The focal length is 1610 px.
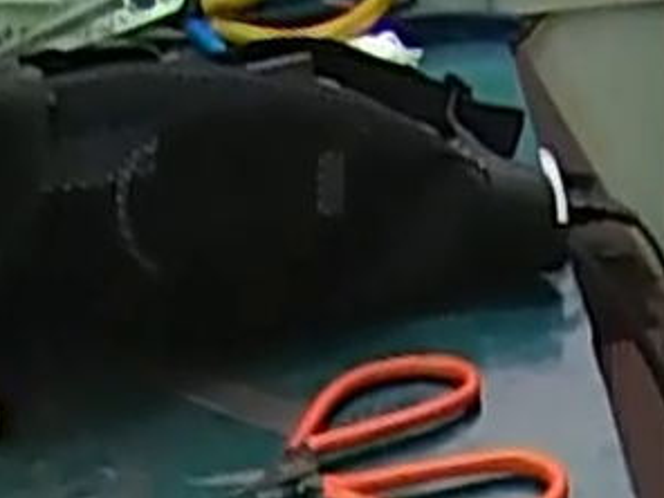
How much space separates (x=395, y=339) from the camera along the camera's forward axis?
57.8cm

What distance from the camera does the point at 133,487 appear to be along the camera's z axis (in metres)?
0.513

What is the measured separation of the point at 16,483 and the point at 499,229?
19.2 cm

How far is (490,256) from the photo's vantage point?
1.911 ft

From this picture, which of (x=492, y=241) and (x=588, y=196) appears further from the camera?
(x=588, y=196)

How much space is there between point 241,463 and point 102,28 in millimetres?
357

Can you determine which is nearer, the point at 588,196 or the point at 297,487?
the point at 297,487

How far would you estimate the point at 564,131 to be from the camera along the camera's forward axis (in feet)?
2.620

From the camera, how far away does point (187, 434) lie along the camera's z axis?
0.533 m

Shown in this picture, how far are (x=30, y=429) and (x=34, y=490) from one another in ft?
0.097

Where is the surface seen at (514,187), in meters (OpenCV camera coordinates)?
(0.066, -0.022, 0.591)

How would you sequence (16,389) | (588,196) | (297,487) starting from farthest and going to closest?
(588,196), (16,389), (297,487)

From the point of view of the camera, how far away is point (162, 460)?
0.521 meters

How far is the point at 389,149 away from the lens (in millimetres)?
570

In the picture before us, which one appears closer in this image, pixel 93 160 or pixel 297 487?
pixel 297 487

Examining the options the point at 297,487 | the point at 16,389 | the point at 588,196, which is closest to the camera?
the point at 297,487

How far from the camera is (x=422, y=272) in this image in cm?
58.0

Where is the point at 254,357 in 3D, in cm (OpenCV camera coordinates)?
(-2.8, 3.9, 57.8)

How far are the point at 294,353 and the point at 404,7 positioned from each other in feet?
0.725

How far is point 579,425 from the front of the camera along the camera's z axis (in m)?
0.519

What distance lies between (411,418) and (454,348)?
43mm

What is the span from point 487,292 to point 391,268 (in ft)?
0.120

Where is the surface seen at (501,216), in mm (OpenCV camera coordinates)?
(60, -11, 582)
